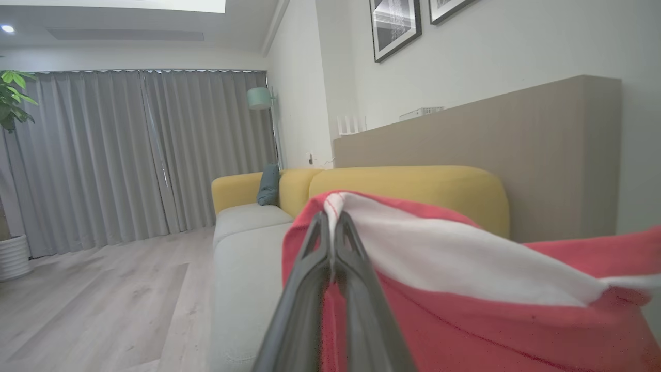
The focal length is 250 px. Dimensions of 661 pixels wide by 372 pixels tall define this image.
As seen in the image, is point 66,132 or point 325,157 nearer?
point 325,157

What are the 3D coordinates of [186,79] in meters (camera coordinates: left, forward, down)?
(1.911, 3.290, -1.563)

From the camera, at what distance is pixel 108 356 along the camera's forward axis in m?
1.056

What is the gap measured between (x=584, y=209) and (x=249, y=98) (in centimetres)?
329.0

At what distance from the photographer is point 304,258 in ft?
0.258

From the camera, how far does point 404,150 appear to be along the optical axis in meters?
1.241

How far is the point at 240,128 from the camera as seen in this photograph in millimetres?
3611

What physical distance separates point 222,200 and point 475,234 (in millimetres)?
2897

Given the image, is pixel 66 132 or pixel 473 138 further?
pixel 66 132

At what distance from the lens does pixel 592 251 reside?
0.133 meters

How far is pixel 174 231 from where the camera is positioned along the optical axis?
131.98 inches

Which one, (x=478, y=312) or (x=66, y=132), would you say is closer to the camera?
(x=478, y=312)

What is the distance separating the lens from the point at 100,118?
292.4 centimetres

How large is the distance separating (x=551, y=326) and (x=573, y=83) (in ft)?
2.623

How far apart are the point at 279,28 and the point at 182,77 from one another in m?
1.472

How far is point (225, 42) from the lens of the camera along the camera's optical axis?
10.881ft

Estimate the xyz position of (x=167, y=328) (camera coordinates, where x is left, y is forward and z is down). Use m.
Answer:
(0.824, 1.242, 0.665)

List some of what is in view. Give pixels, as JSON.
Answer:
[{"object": "red garment", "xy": [464, 320]}]
